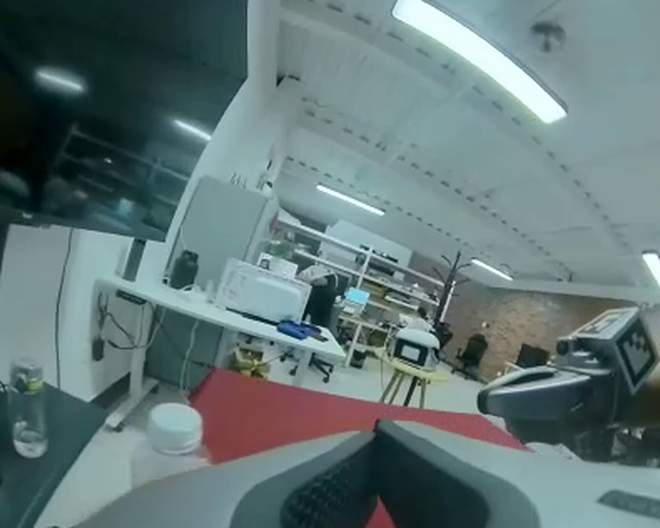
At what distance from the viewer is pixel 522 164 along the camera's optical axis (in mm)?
2143

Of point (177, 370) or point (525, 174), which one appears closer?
point (177, 370)

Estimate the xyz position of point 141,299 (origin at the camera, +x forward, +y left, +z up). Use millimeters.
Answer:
(1034, 854, -134)

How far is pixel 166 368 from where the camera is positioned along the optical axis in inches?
62.15

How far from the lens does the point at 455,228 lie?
4414mm

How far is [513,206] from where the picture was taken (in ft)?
9.41

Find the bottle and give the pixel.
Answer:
(174,438)

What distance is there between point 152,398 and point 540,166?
11.718ft

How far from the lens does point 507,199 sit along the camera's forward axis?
2.82 m

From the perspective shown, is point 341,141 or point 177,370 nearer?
point 177,370

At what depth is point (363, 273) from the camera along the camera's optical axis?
450.5 cm

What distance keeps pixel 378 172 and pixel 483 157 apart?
1.63m

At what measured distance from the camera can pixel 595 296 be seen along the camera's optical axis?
2.97 m

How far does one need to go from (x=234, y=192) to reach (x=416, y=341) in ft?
5.35

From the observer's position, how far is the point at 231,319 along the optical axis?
3.763 feet

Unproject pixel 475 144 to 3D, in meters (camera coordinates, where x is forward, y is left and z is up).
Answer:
(2.269, -1.439, 1.293)

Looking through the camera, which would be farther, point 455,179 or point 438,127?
point 455,179

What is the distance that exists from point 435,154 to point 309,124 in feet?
5.08
